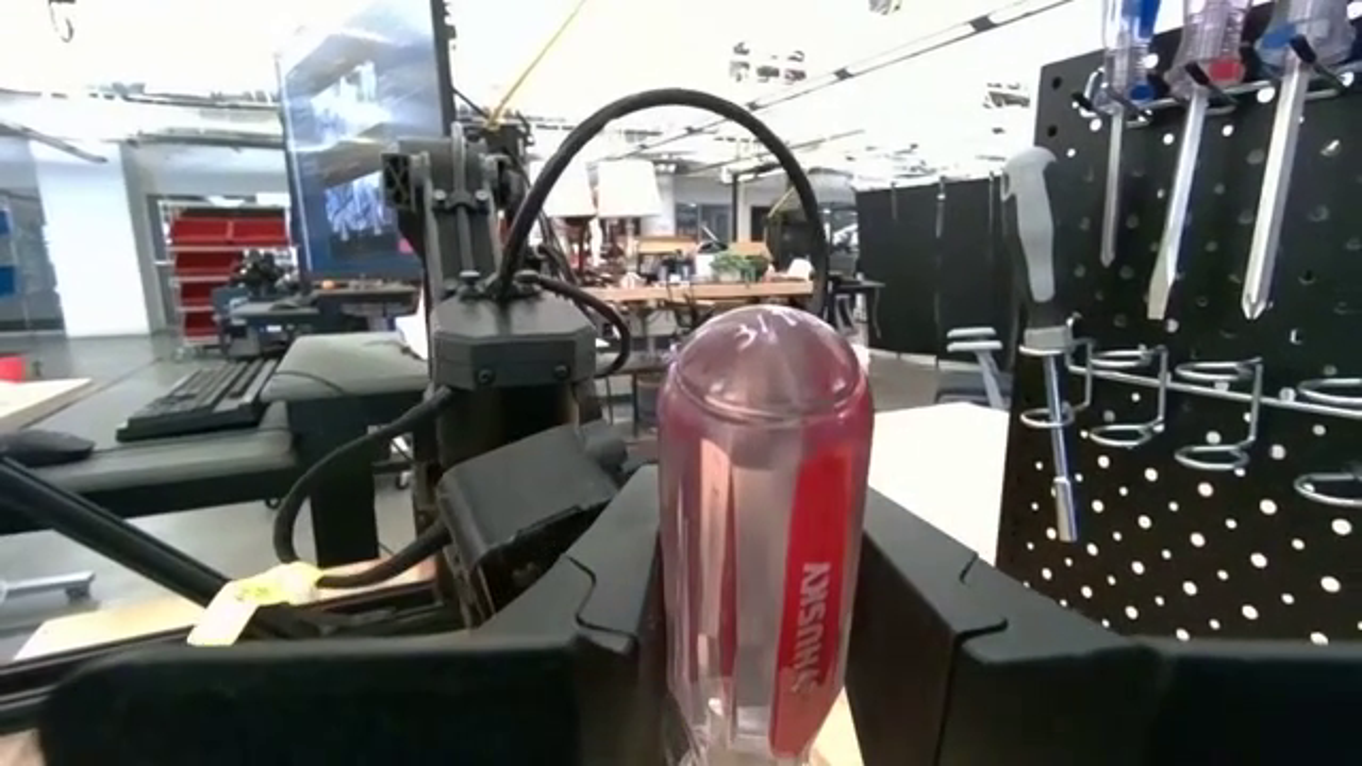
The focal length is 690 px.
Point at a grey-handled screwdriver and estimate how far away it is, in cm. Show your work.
Position in the image: (1048, 341)
Endpoints: (1027, 150), (1061, 540)
Span in the image = sqrt((1061 - 1027)^2 + (540 - 150)^2) = 391 px
True span ≈ 21.0 cm
Distance = focal length * true span / span in the image = 690 * 21.0 / 391 = 37.1 cm
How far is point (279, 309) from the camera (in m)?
2.977
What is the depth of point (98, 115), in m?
4.712
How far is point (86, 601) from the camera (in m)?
2.185
